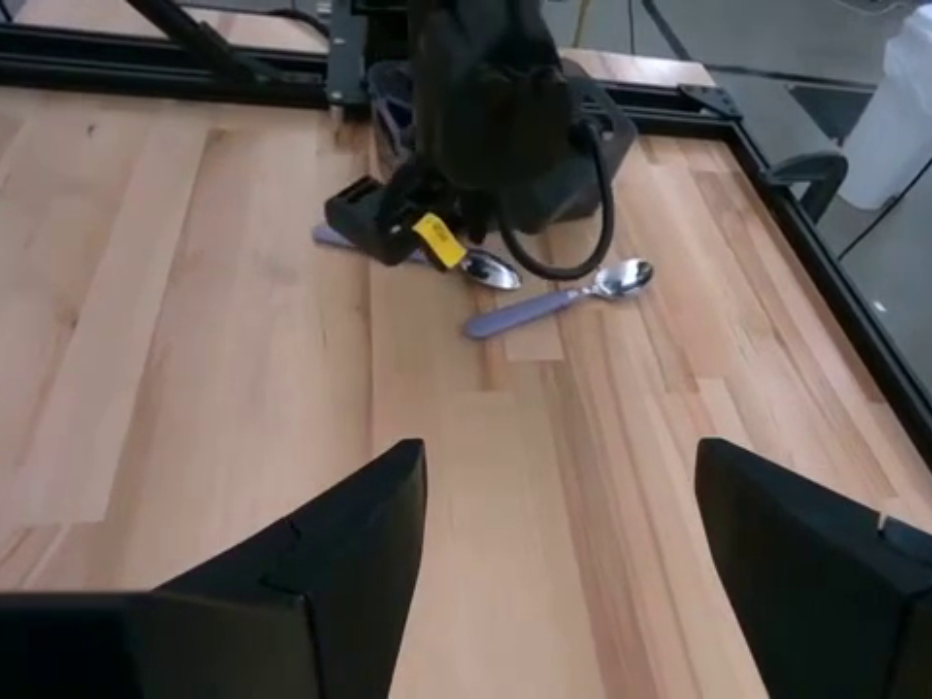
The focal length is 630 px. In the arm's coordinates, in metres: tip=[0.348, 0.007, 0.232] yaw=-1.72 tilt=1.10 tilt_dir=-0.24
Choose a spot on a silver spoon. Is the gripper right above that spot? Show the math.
Silver spoon: pixel (622, 280)
Where the gripper would land: below the picture
Gap right in the picture ≈ 0.119 m
Gap up in the picture ≈ 0.331 m
Picture right, in the arm's axes = (cos(yaw), sin(yaw)) = (cos(-1.72), sin(-1.72)) = (-0.149, -0.989)
Picture up, in the arm's axes = (-sin(yaw), cos(yaw)) = (0.989, -0.149)
Move = gap right · picture right + gap up · picture up = 0.119 · (-0.149, -0.989) + 0.331 · (0.989, -0.149) = (0.310, -0.167) m
Target = tip + move = (0.348, 0.007) + (0.310, -0.167) = (0.658, -0.160) m
Length of the move = √(0.310² + (-0.167)²) = 0.352 m
Lined up (within 0.02 m)? 0.352 ≥ 0.02, so no
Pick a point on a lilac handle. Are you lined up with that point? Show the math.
Lilac handle: pixel (484, 327)
Where the gripper would land: below the picture
Gap right in the picture ≈ 0.008 m
Gap up in the picture ≈ 0.262 m
Picture right, in the arm's axes = (cos(yaw), sin(yaw)) = (cos(-1.72), sin(-1.72)) = (-0.149, -0.989)
Picture up, in the arm's axes = (-sin(yaw), cos(yaw)) = (0.989, -0.149)
Move = gap right · picture right + gap up · picture up = 0.008 · (-0.149, -0.989) + 0.262 · (0.989, -0.149) = (0.258, -0.047) m
Target = tip + move = (0.348, 0.007) + (0.258, -0.047) = (0.606, -0.040) m
Length of the move = √(0.258² + (-0.047)²) = 0.262 m
Lined up (within 0.02 m)? 0.262 ≥ 0.02, so no
